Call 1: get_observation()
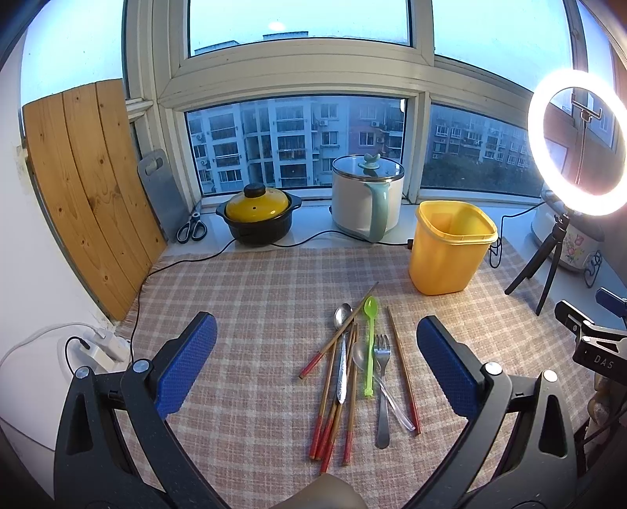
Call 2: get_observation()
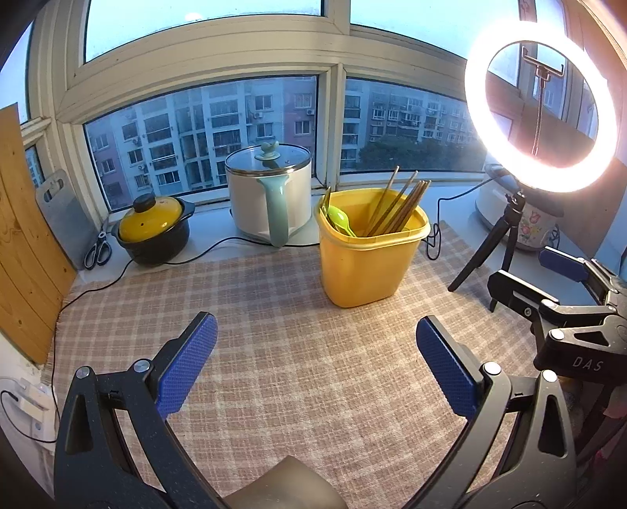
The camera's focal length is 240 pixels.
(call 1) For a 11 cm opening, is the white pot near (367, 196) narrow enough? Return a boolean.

False

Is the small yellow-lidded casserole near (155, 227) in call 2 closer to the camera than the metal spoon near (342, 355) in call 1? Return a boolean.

False

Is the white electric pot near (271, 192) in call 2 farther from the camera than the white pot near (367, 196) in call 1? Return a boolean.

False

